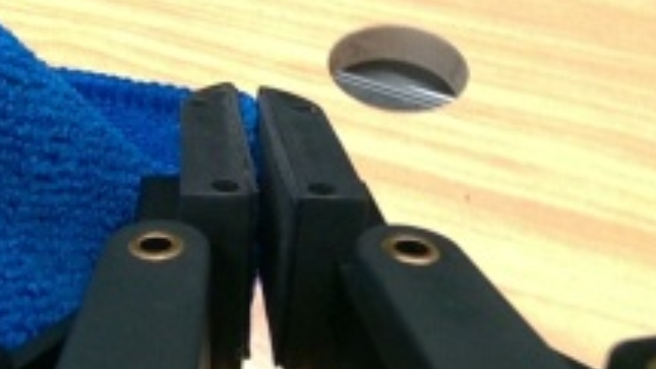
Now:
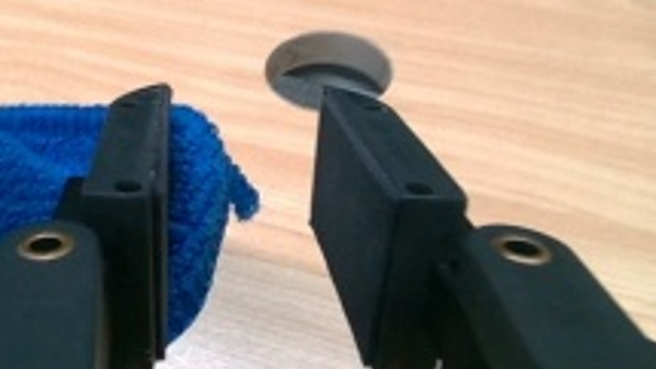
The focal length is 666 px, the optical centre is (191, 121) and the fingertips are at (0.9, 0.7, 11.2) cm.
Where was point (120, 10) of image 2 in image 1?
out of view
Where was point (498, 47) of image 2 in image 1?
[584, 50]
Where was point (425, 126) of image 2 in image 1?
[505, 132]
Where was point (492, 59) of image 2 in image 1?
[579, 63]
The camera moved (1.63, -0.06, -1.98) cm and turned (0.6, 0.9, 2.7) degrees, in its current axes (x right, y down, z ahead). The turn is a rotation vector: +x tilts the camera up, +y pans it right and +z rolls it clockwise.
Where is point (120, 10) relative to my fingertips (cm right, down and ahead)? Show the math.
Same point in image 1: out of view, so can't triangulate
Depth ≈ 31.2 cm
Right of the camera = (x − centre x) × depth / focal length = (120 − 191) × 31.2 / 666 = -3.3 cm
Down from the camera = (y − centre y) × depth / focal length = (10 − 121) × 31.2 / 666 = -5.2 cm
Offset = (right, down, depth) − fingertips = (-3.3, -5.2, 31.2) − (0.9, 0.7, 11.2) = (-4.2, -5.9, 20.0) cm
Between the fingers? no
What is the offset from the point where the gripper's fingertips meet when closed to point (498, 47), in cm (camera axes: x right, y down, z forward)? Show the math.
Same point in image 1: (584, 50)
Lens distortion: small
Without the rotation = (584, 50) rotated by (-0.6, -0.9, -2.7) degrees = (566, 40)
Parallax in x = 566 − 498 = 68 px
Pixels from centre = 566 − 191 = 375 px
Depth = (focal length × move right − pixels from centre × move ahead) / parallax = (666 × 1.63 − 375 × (-1.98)) / 68 = (1085.58 − (-742.5)) / 68 = 1828.08 / 68 = 26.9 cm
Right of the camera = (x − centre x) × depth / focal length = (498 − 191) × 26.9 / 666 = 12.4 cm
Down from the camera = (y − centre y) × depth / focal length = (47 − 121) × 26.9 / 666 = -3.0 cm
Offset = (right, down, depth) − fingertips = (12.4, -3.0, 26.9) − (0.9, 0.7, 11.2) = (11.5, -3.7, 15.7) cm
Between the fingers? no
